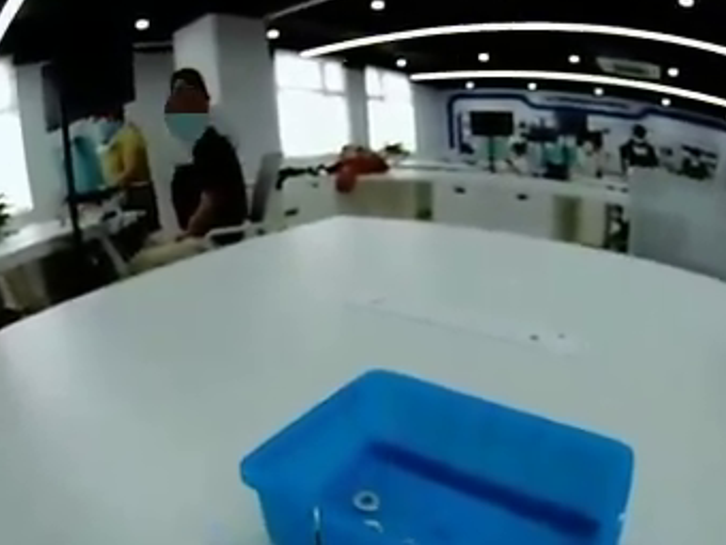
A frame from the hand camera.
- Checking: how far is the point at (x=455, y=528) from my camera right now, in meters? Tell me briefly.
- The z-distance from the camera to the point at (x=455, y=528) is 0.207 m.
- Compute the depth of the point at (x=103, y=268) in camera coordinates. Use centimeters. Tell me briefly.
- The range from the camera to the point at (x=103, y=268) is 216.7 cm.
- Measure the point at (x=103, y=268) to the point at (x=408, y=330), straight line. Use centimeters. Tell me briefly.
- As the crow flies, the point at (x=103, y=268) to the point at (x=408, y=330) is 222.7 cm.
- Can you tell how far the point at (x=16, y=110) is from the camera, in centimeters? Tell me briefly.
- From the lens, the point at (x=16, y=110) is about 330.7 cm away.
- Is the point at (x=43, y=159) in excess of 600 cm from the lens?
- no
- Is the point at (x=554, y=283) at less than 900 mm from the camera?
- yes
